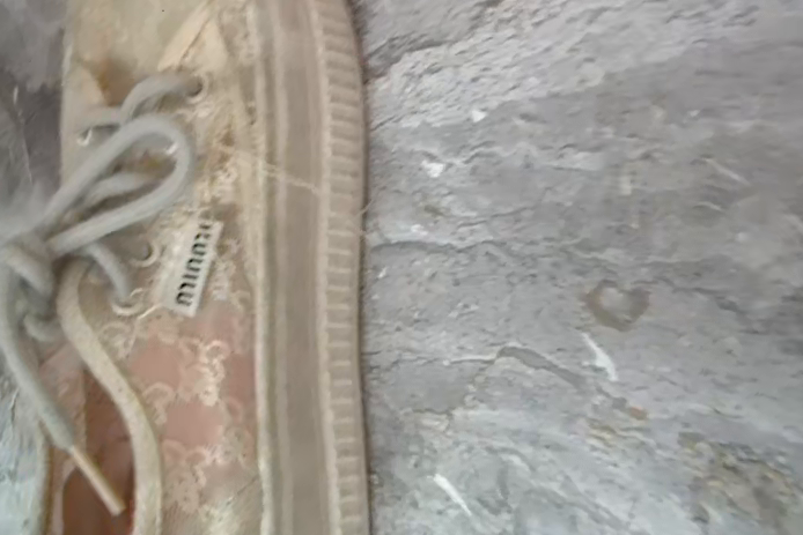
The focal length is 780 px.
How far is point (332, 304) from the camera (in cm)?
23.2
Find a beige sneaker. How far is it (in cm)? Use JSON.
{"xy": [197, 396], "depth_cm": 20.0}
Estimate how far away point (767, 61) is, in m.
0.186
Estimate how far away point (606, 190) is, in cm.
20.4
